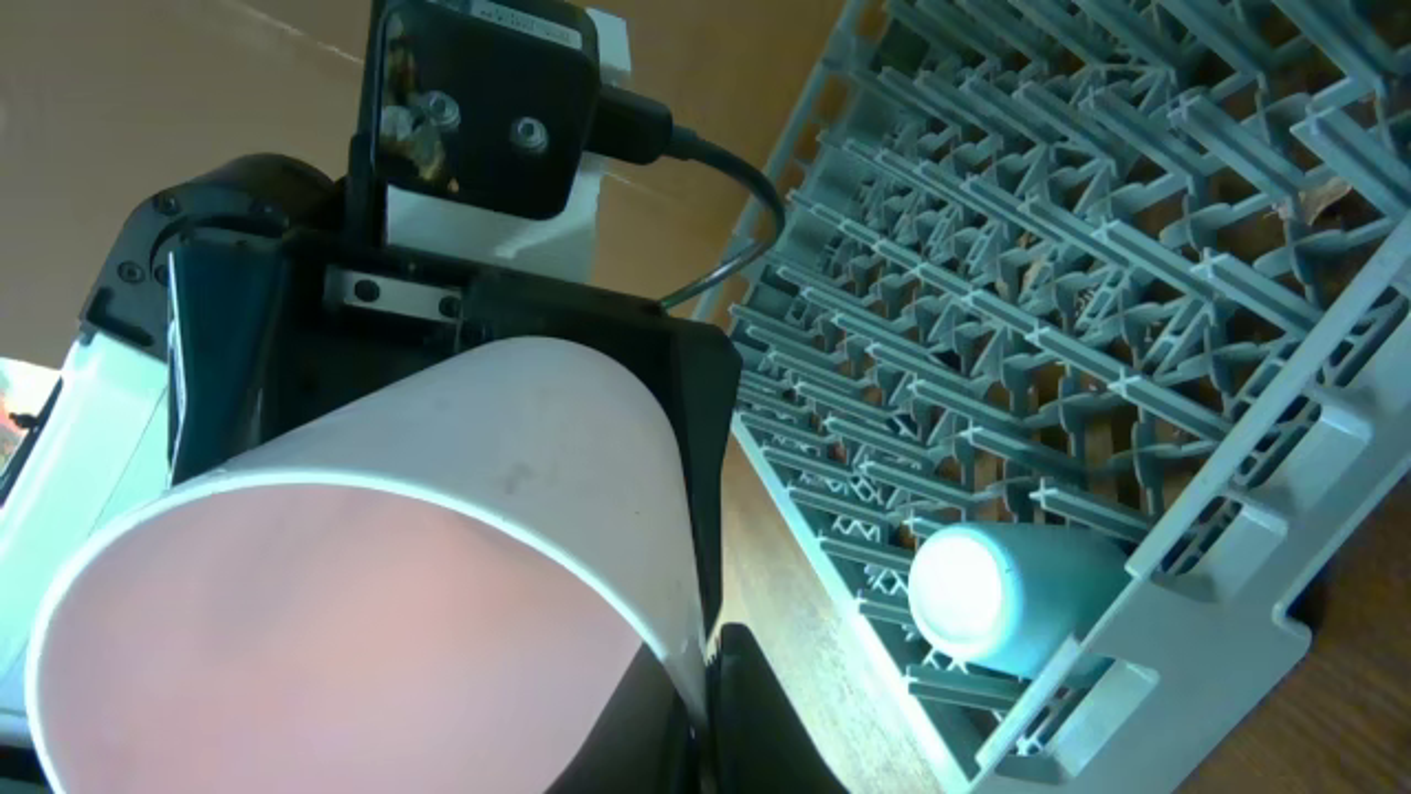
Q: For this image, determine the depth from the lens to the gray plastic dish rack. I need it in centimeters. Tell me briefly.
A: It's roughly 37.4 cm from the lens.
